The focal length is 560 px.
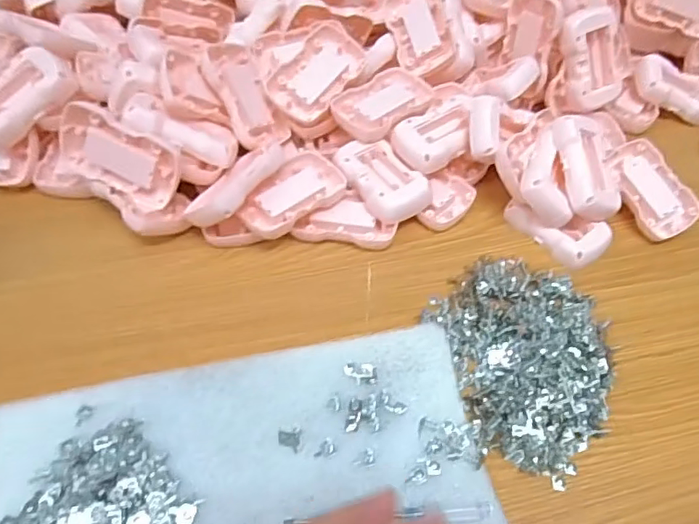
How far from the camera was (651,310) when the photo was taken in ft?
1.415

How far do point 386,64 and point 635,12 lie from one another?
276 millimetres

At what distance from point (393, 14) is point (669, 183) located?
307 mm

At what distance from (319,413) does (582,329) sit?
201 millimetres

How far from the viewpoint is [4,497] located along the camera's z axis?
0.340 meters

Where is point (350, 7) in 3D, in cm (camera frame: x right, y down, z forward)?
(0.4, -24.1, 56.8)

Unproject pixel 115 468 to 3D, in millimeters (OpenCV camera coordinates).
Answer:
(-141, 126, 343)

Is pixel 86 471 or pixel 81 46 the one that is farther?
pixel 81 46

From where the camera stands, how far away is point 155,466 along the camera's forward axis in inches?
13.63

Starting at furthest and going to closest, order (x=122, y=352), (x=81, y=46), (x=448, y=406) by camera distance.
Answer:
(x=81, y=46), (x=122, y=352), (x=448, y=406)

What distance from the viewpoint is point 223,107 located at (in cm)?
49.9

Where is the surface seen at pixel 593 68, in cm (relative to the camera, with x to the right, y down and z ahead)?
(23.9, -18.7, 55.2)

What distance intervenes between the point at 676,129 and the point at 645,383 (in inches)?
12.88

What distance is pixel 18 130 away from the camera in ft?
1.605

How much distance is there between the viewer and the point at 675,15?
0.587m

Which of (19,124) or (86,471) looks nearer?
(86,471)

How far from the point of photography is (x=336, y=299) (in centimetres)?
43.6

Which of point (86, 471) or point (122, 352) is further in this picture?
point (122, 352)

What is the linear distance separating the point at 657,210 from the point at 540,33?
0.663 feet

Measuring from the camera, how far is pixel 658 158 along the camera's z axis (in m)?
0.491

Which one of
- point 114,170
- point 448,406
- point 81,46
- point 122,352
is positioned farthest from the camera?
point 81,46

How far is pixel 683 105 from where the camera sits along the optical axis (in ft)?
1.848
